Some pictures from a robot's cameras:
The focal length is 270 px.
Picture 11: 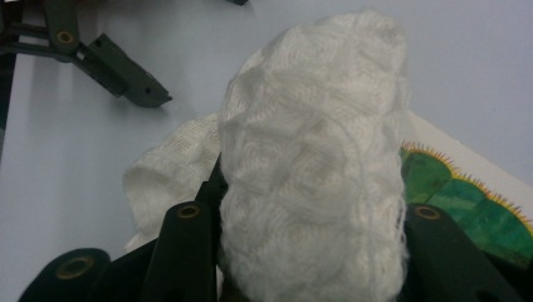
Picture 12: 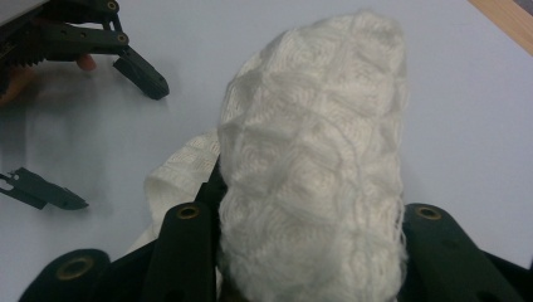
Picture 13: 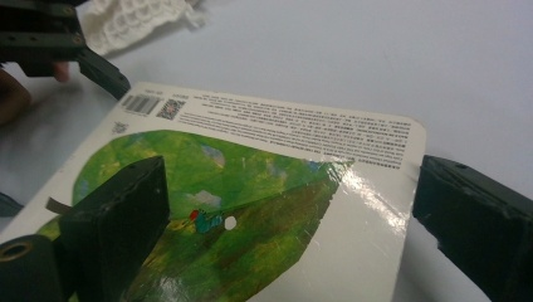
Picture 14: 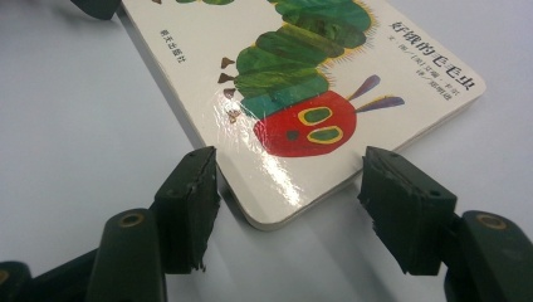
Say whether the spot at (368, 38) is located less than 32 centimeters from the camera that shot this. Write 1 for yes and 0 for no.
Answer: 1
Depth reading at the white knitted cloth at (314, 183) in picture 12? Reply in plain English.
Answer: The white knitted cloth at (314, 183) in picture 12 lies at roughly 6.2 centimeters from the camera.
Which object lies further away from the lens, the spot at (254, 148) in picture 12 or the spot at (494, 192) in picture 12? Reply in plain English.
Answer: Of the spot at (254, 148) in picture 12 and the spot at (494, 192) in picture 12, the more remote from the camera is the spot at (494, 192) in picture 12.
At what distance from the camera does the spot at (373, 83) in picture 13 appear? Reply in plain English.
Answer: The picture puts the spot at (373, 83) in picture 13 at a depth of 16.6 centimeters.
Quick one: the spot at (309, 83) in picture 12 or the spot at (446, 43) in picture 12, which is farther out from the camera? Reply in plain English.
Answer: Between the spot at (446, 43) in picture 12 and the spot at (309, 83) in picture 12, the greater distance from the camera belongs to the spot at (446, 43) in picture 12.
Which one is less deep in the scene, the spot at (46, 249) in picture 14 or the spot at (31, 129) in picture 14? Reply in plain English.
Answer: In the comparison between the spot at (46, 249) in picture 14 and the spot at (31, 129) in picture 14, the closer to the camera is the spot at (46, 249) in picture 14.
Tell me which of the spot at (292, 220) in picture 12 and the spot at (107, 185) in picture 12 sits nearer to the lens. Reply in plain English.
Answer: Out of the spot at (292, 220) in picture 12 and the spot at (107, 185) in picture 12, closest to the camera is the spot at (292, 220) in picture 12.
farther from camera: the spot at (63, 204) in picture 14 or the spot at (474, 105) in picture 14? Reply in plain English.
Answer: Of the two, the spot at (63, 204) in picture 14 and the spot at (474, 105) in picture 14, the farther is the spot at (474, 105) in picture 14.
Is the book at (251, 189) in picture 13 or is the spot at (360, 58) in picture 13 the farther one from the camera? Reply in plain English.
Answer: Looking at the book at (251, 189) in picture 13 and the spot at (360, 58) in picture 13, the one further back is the spot at (360, 58) in picture 13.
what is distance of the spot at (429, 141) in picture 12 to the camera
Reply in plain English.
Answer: The camera sees the spot at (429, 141) in picture 12 at a depth of 22.0 centimeters.
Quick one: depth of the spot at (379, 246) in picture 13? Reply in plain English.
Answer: The spot at (379, 246) in picture 13 has a depth from the camera of 10.4 centimeters.
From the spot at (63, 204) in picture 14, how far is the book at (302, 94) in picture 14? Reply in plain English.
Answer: A straight line from the spot at (63, 204) in picture 14 to the book at (302, 94) in picture 14 would be 10.3 centimeters long.
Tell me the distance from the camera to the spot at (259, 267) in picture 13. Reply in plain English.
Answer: The camera sees the spot at (259, 267) in picture 13 at a depth of 10.2 centimeters.
